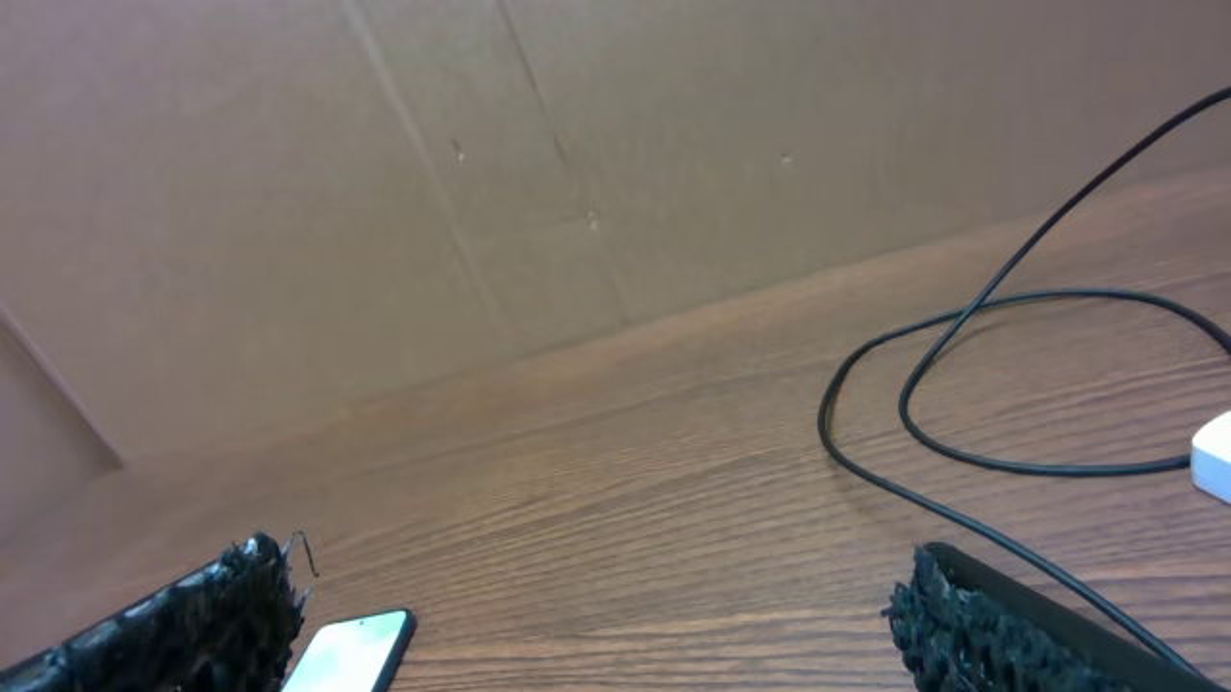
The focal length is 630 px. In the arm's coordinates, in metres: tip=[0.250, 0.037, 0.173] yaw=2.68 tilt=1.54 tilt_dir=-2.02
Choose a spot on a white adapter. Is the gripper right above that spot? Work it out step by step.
White adapter: pixel (1212, 441)
Where the gripper would land: below the image
Error right in the image: about 0.207 m
Error up in the image: about 0.150 m
Image right, in the arm's axes = (cos(yaw), sin(yaw)) = (cos(2.68), sin(2.68)) = (-0.895, 0.445)
Image up, in the arm's axes = (-sin(yaw), cos(yaw)) = (-0.445, -0.895)
Move = error right * image right + error up * image up = 0.207 * (-0.895, 0.445) + 0.150 * (-0.445, -0.895) = (-0.252, -0.042) m
New position = tip + move = (0.250, 0.037) + (-0.252, -0.042) = (-0.002, -0.005) m
Length of the move = sqrt((-0.252)^2 + (-0.042)^2) = 0.255 m
Lined up (within 0.02 m)? 0.255 >= 0.02, so no
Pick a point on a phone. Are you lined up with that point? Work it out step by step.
Phone: pixel (356, 646)
Where the gripper would land: below the image
Error right in the image: about -0.240 m
Error up in the image: about 0.184 m
Image right, in the arm's axes = (cos(yaw), sin(yaw)) = (cos(2.68), sin(2.68)) = (-0.895, 0.445)
Image up, in the arm's axes = (-sin(yaw), cos(yaw)) = (-0.445, -0.895)
Move = error right * image right + error up * image up = -0.240 * (-0.895, 0.445) + 0.184 * (-0.445, -0.895) = (0.133, -0.271) m
New position = tip + move = (0.250, 0.037) + (0.133, -0.271) = (0.383, -0.234) m
Length of the move = sqrt(0.133^2 + (-0.271)^2) = 0.302 m
Lined up (within 0.02 m)? 0.302 >= 0.02, so no
